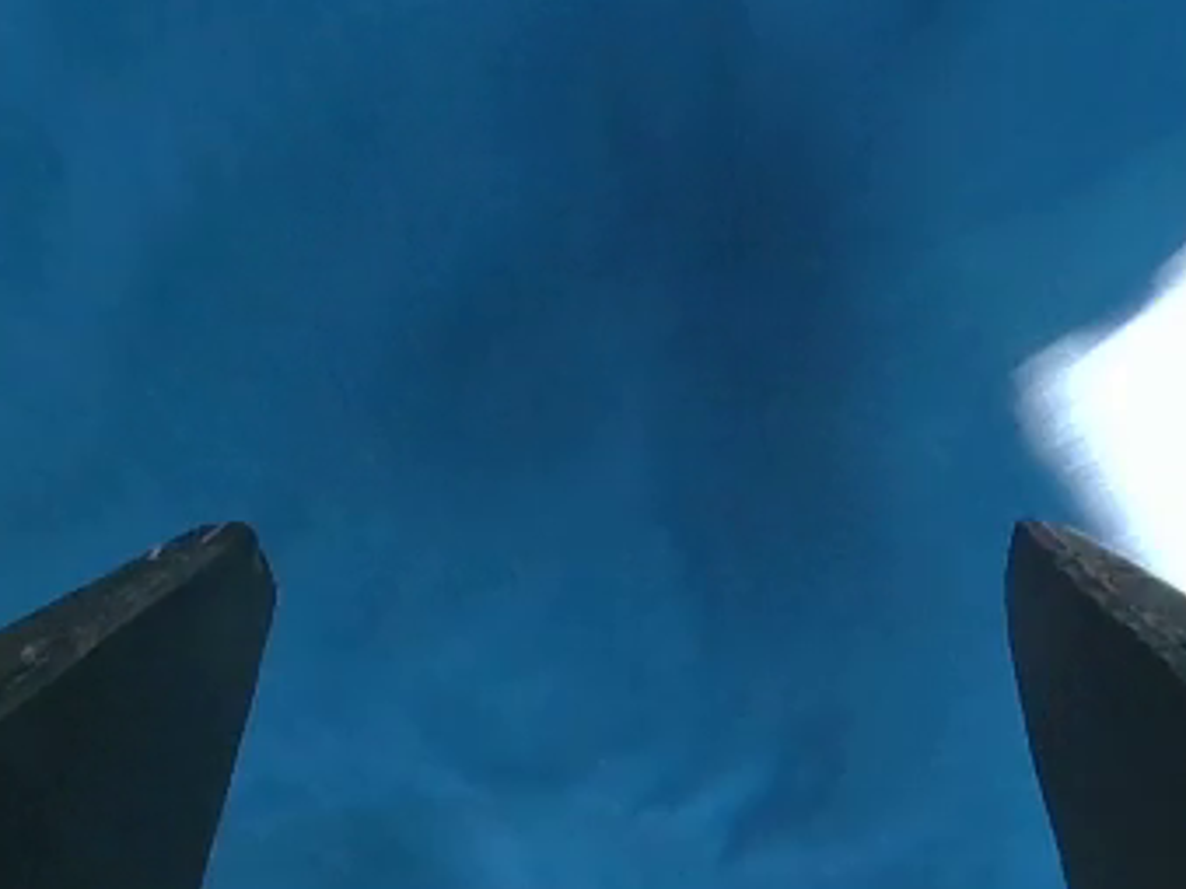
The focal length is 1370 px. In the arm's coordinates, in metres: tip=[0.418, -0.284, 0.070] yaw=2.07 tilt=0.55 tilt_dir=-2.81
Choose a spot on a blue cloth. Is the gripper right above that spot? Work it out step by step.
Blue cloth: at (474, 68)
Spot straight below the gripper: (617, 427)
Gap right in the image: about -0.016 m
Gap up in the image: about 0.048 m
Image right, in the arm's axes = (cos(yaw), sin(yaw)) = (cos(2.07), sin(2.07)) = (-0.479, 0.878)
Image up, in the arm's axes = (-sin(yaw), cos(yaw)) = (-0.878, -0.479)
Move = gap right * image right + gap up * image up = -0.016 * (-0.479, 0.878) + 0.048 * (-0.878, -0.479) = (-0.034, -0.037) m
New position = tip + move = (0.418, -0.284) + (-0.034, -0.037) = (0.384, -0.321) m
Length of the move = sqrt((-0.034)^2 + (-0.037)^2) = 0.050 m
Lined up (within 0.02 m)? 0.050 >= 0.02, so no
